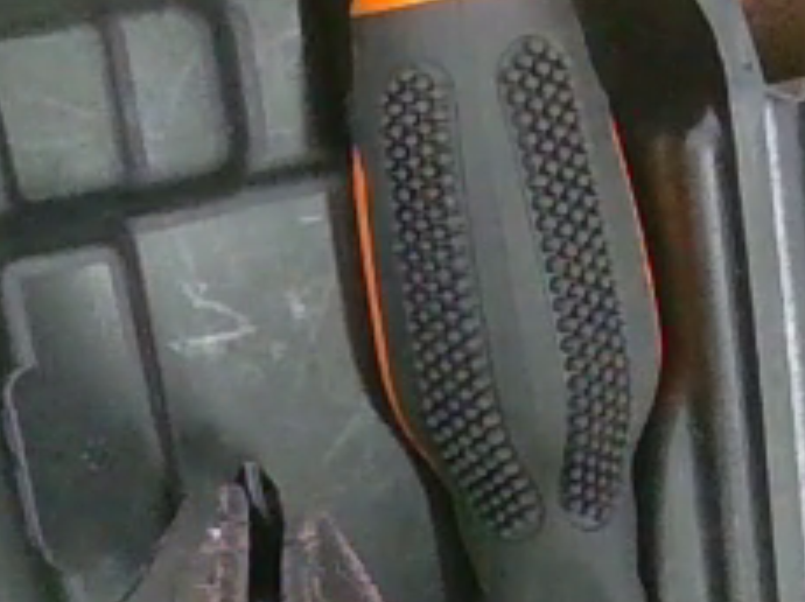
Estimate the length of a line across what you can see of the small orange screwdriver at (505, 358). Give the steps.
Real size ≈ 2.9 cm
Edge pixels: (382, 376), (656, 337)
Apparent size = sqrt((656 - 382)^2 + (376 - 337)^2) = 277 px
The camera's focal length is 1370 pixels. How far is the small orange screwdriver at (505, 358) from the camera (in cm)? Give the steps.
Distance = focal length * real size / apparent size = 1370 * 2.9 / 277 = 14.3 cm
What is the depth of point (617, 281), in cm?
13.8
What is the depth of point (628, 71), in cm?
14.5
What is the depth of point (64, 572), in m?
0.14
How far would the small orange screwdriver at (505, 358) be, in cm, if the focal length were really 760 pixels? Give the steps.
Distance = focal length * real size / apparent size = 760 * 2.9 / 277 = 8.0 cm
